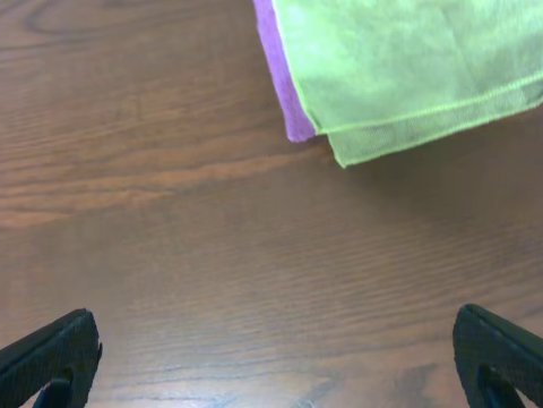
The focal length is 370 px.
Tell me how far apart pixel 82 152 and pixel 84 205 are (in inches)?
2.21

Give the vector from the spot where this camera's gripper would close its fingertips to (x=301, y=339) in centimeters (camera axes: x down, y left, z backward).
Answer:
(7.4, -2.5, -20.1)

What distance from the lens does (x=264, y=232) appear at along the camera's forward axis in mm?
322

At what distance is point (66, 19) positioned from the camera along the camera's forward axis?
0.413 meters

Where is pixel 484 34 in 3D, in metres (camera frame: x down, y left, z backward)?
(-0.142, -0.179, -0.307)

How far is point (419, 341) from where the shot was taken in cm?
28.4

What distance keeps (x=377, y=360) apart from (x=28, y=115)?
0.415 meters

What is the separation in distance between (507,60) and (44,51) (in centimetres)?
46.1

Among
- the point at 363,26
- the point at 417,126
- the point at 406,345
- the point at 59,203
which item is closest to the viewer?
the point at 406,345

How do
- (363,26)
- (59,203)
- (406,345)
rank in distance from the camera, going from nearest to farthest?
1. (406,345)
2. (363,26)
3. (59,203)

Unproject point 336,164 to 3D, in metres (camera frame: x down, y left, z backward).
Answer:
(-0.035, -0.058, -0.329)

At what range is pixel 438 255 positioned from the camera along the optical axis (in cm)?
29.8

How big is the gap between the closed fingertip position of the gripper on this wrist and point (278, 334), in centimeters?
21.6

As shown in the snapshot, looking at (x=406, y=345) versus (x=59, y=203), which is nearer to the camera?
(x=406, y=345)

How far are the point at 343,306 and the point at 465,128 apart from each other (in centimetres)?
18.7

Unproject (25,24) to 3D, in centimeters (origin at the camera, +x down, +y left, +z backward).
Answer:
(-20.8, 28.6, -41.9)

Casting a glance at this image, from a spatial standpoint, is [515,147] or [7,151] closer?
[515,147]

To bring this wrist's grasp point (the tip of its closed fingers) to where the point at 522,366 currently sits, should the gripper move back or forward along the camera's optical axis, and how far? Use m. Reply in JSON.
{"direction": "back", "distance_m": 0.027}

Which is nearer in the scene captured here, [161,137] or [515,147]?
[515,147]

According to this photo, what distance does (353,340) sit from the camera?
0.290 m

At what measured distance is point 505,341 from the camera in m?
0.074

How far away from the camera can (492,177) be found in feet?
1.011

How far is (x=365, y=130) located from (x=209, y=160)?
14.4 cm

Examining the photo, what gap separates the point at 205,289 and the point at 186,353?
0.053 metres

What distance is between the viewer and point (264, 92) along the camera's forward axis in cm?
35.5

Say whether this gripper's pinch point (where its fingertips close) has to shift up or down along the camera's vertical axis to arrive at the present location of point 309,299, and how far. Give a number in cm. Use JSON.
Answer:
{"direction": "down", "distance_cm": 4.4}

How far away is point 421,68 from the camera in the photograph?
0.309m
